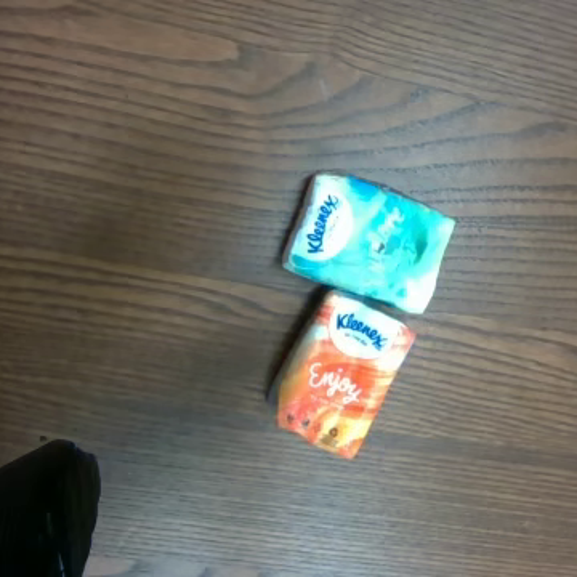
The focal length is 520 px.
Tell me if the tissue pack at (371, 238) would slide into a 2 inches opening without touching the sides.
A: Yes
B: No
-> B
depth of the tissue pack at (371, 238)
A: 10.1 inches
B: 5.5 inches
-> A
